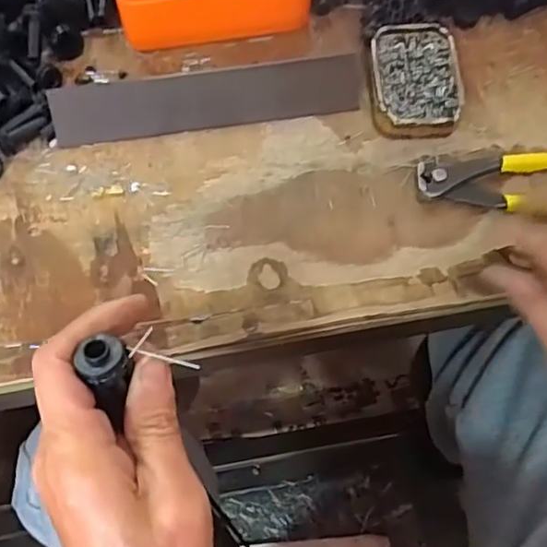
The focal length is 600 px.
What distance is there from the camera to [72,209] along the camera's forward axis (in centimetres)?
41.5

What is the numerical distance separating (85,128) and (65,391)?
0.887 ft

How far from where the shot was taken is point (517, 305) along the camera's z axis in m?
0.35

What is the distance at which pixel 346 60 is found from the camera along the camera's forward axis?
1.480 feet

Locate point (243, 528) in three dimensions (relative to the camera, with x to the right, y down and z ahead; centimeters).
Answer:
(-5.0, 43.1, 98.8)

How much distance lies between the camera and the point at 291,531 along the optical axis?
99.0 cm

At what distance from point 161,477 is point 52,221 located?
9.77 inches

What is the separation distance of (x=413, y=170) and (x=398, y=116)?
3.9cm

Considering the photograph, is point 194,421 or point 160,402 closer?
point 160,402

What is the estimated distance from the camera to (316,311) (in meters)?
0.39

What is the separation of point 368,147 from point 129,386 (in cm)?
27.8

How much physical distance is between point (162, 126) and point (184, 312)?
0.480 feet

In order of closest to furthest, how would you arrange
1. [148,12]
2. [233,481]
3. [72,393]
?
[72,393] < [148,12] < [233,481]

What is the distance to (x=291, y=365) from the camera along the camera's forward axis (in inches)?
43.67

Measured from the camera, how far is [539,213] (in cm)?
36.6

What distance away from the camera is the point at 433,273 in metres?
0.40

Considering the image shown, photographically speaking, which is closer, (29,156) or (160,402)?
(160,402)

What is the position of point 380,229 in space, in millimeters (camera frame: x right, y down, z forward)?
(72, -29, 414)

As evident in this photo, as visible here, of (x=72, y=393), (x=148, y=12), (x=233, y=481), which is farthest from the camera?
(x=233, y=481)

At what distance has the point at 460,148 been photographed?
0.44 meters

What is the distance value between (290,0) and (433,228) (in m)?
0.20

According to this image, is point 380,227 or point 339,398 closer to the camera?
point 380,227

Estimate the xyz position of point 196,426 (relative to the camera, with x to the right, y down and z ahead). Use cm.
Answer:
(-13.9, 27.4, 105.5)
